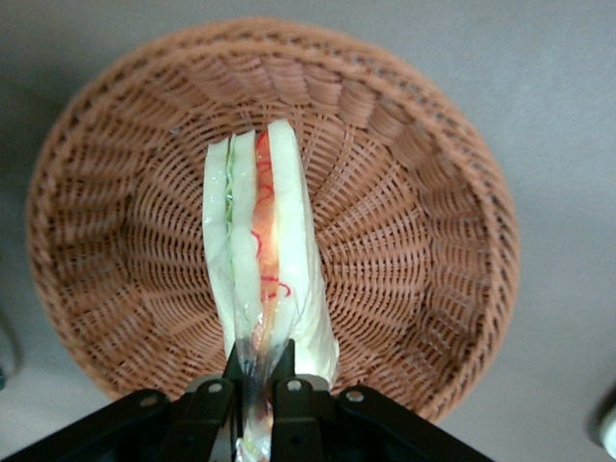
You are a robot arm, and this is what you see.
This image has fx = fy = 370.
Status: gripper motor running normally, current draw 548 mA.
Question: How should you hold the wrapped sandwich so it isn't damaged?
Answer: Grip it gently so the soft bread and filling don't get squashed.

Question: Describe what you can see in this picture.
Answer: A black gripper is holding a sandwich in clear wrapping over a round brown wicker basket on a grey surface.

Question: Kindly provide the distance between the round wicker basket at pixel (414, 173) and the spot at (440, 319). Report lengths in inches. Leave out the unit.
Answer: 4.0

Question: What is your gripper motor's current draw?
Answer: 548 mA.

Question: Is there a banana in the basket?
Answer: No, there is no banana in the basket.

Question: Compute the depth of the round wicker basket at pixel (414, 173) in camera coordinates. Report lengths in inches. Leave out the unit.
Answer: 9.0

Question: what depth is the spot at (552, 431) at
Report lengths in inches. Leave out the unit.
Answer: 12.7

